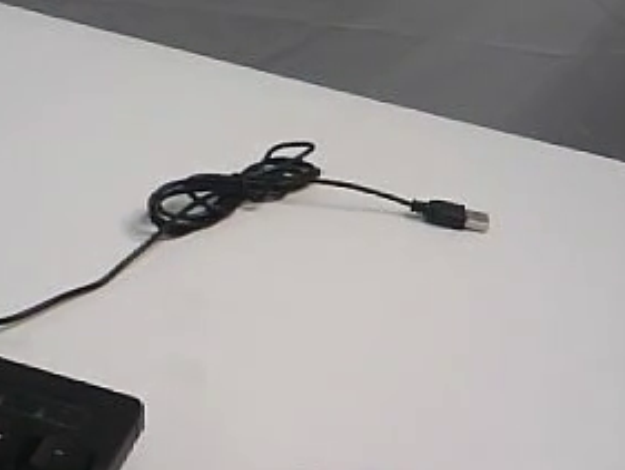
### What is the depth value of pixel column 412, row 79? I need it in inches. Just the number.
39.7

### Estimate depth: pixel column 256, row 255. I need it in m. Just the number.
0.478

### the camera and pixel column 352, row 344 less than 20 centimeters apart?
no

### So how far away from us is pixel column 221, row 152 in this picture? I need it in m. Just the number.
0.556

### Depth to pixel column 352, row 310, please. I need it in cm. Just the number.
45.4

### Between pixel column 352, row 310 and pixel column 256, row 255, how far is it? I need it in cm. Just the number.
5.3

